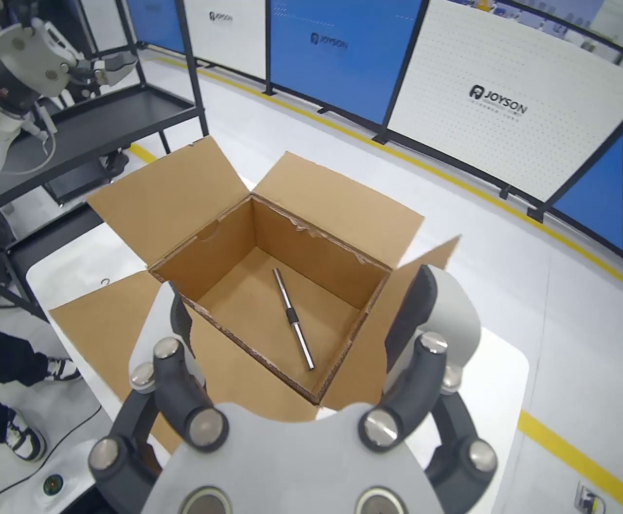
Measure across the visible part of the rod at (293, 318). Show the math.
Actual size ≈ 21.0 cm
Edge pixels: (274, 268), (312, 369)
Size in the image = √((312 - 274)² + (369 - 268)²) = 108 px
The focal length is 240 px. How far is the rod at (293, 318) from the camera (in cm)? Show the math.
Depth = focal length × actual size / size in the image = 240 × 21.0 / 108 = 46.7 cm
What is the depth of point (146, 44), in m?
2.987
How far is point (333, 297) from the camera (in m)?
0.501
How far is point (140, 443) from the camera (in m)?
0.070
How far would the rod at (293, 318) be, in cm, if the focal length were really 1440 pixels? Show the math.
Depth = focal length × actual size / size in the image = 1440 × 21.0 / 108 = 280.0 cm
